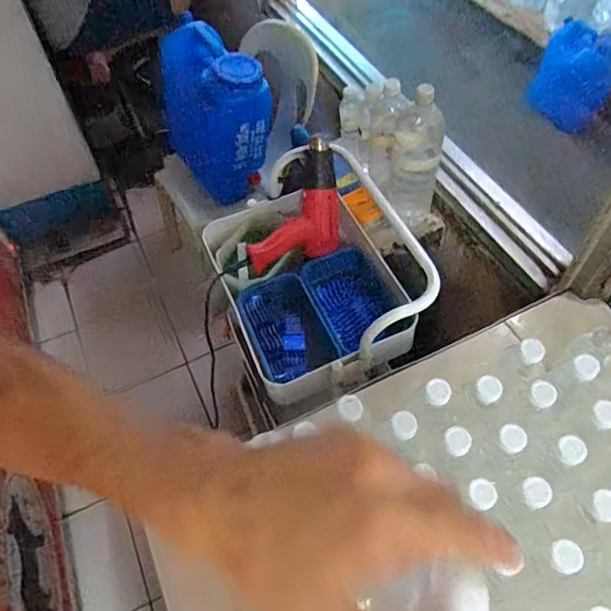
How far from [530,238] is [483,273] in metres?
0.114

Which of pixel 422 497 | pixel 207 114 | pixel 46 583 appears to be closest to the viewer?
pixel 422 497

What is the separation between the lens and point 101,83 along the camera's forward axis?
192.9cm

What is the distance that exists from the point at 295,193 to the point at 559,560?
0.810 meters

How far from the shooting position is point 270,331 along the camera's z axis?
968mm

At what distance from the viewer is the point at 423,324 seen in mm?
1141

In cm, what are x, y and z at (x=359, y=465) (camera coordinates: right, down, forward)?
(2.4, 7.1, 22.8)

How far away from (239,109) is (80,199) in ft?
3.250

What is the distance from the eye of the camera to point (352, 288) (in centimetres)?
100.4

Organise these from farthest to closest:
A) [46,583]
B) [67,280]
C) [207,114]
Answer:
[67,280], [207,114], [46,583]

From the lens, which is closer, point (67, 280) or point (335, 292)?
point (335, 292)

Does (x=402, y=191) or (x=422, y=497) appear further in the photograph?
(x=402, y=191)

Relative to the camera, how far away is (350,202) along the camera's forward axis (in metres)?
1.081

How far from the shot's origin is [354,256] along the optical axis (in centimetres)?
101.7

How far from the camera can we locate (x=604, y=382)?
0.610m

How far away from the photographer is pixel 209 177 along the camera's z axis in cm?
169.7

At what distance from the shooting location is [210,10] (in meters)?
2.126

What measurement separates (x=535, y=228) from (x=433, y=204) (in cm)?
20.6

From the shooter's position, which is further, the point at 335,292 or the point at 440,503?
the point at 335,292

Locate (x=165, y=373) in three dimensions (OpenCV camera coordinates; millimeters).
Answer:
(-449, 217, 1653)

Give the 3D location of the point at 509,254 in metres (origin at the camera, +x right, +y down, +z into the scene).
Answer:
(0.420, -0.105, 1.066)

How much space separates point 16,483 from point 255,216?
2.694 ft

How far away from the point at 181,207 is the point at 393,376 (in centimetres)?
128.5
